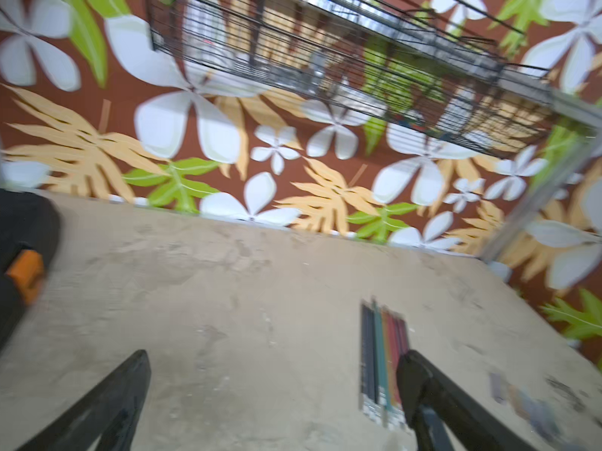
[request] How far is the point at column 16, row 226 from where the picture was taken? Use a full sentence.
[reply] The camera is separated from the point at column 16, row 226 by 267 millimetres.
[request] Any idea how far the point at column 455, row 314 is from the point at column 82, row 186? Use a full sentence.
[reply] From the point at column 455, row 314 to the point at column 82, row 186 it is 781 millimetres.
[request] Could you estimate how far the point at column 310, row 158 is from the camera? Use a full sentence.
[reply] From the lens, the point at column 310, row 158 is about 539 millimetres away.
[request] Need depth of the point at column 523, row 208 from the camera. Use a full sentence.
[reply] Seen from the camera, the point at column 523, row 208 lies at a depth of 761 millimetres.
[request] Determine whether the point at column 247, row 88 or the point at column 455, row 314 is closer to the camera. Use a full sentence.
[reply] Comparing the point at column 247, row 88 with the point at column 455, row 314, the nearer to the camera is the point at column 247, row 88.
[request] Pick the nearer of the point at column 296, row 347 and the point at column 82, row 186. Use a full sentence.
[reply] Depth-wise, of the point at column 296, row 347 and the point at column 82, row 186, the nearer is the point at column 296, row 347.
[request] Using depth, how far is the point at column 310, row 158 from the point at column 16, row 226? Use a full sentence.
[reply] The distance of the point at column 310, row 158 from the point at column 16, row 226 is about 467 millimetres.
